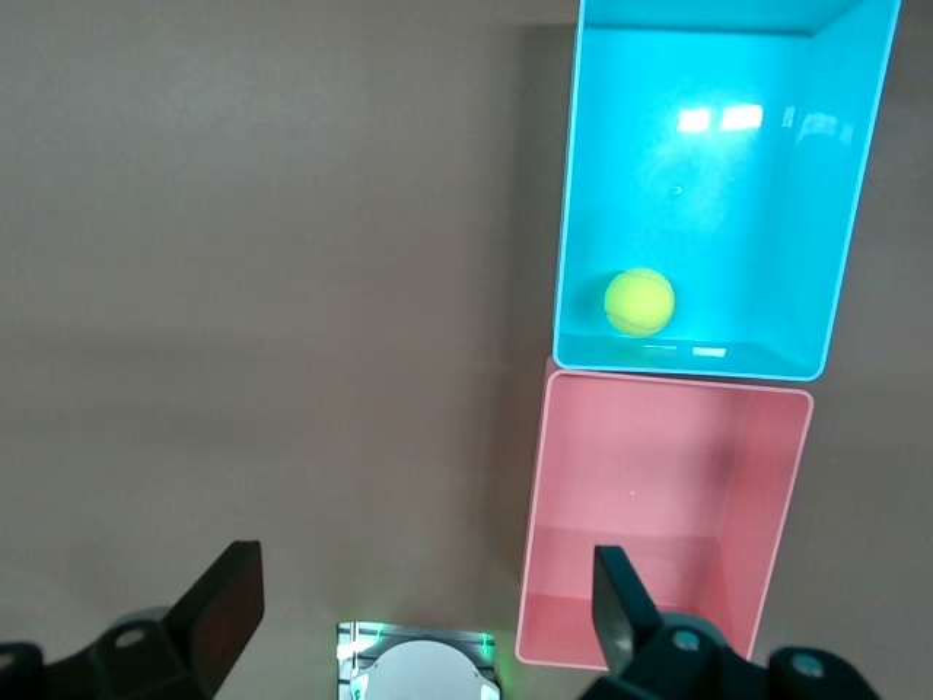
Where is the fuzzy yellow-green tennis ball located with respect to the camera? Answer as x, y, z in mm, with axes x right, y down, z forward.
(158, -53, 528)
